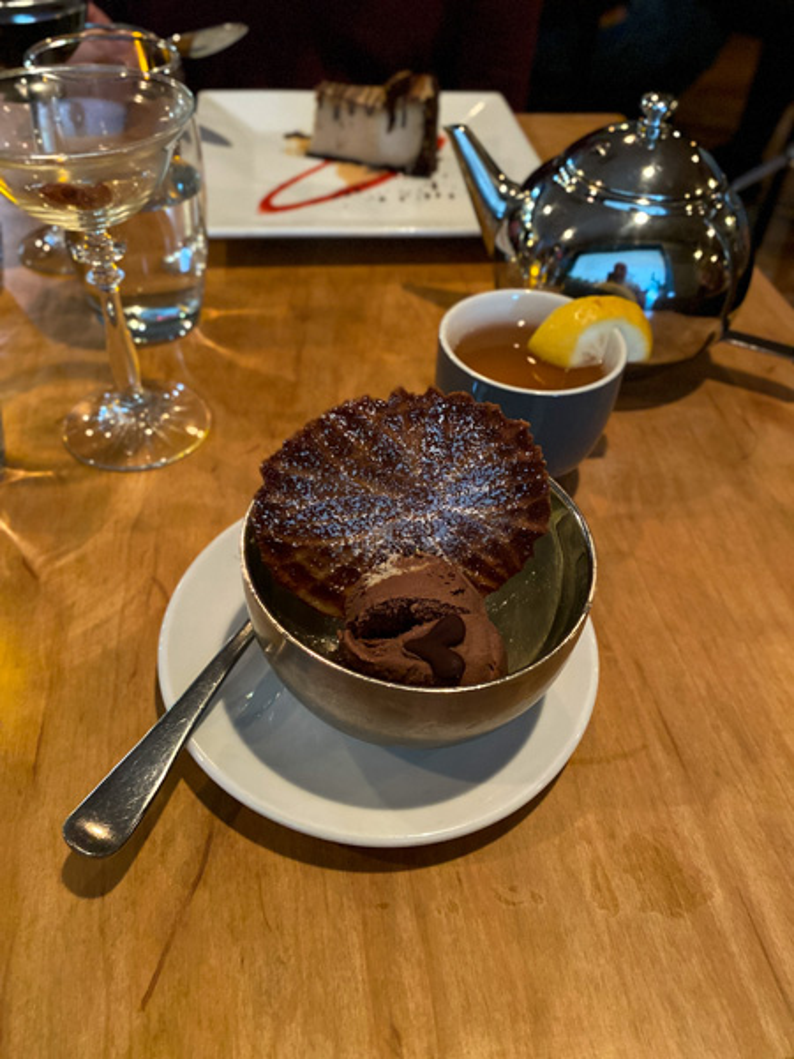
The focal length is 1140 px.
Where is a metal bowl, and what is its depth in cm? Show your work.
Position in the image: (434, 712)
Edges: (279, 676), (586, 613)
Apparent size = sqrt((586 - 279)^2 + (676 - 613)^2) = 313 px
Real size ≈ 10.3 cm
Depth = focal length * real size / apparent size = 1140 * 10.3 / 313 = 37.5 cm
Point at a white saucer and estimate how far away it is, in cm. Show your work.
Position in the image: (344, 765)
Edges: (161, 676), (542, 789)
Apparent size = sqrt((542 - 161)^2 + (789 - 676)^2) = 397 px
Real size ≈ 13.7 cm
Depth = focal length * real size / apparent size = 1140 * 13.7 / 397 = 39.3 cm
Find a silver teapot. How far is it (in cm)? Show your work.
Position in the image: (623, 226)
Edges: (457, 159), (750, 272)
Apparent size = sqrt((750 - 457)^2 + (272 - 159)^2) = 314 px
Real size ≈ 15.1 cm
Depth = focal length * real size / apparent size = 1140 * 15.1 / 314 = 54.8 cm
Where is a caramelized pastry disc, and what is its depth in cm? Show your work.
Position in the image: (399, 495)
Edges: (251, 516), (544, 470)
Apparent size = sqrt((544 - 251)^2 + (516 - 470)^2) = 297 px
Real size ≈ 10.6 cm
Depth = focal length * real size / apparent size = 1140 * 10.6 / 297 = 40.7 cm
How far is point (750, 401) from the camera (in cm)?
58.1
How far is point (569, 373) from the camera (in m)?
0.507
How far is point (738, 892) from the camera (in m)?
0.386
